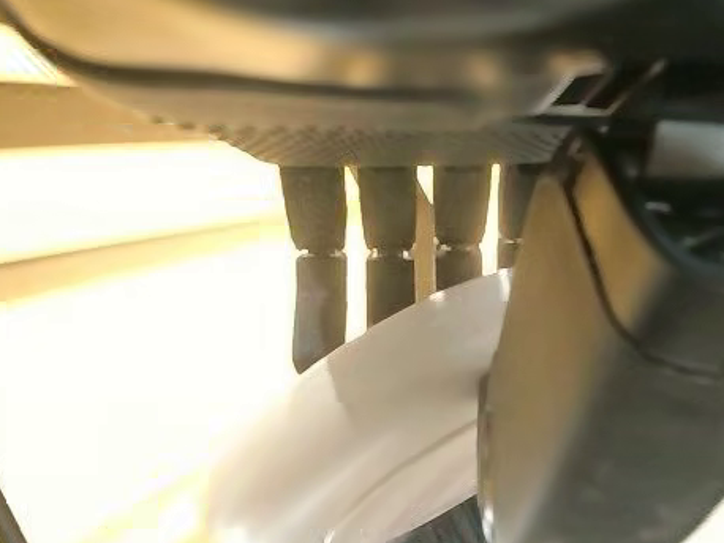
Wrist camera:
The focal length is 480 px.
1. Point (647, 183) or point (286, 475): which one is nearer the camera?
point (647, 183)
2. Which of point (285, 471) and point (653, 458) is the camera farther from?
point (285, 471)
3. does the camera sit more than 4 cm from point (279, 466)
Yes.
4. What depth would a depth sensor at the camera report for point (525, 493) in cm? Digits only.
7.1
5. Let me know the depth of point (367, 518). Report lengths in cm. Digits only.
11.0
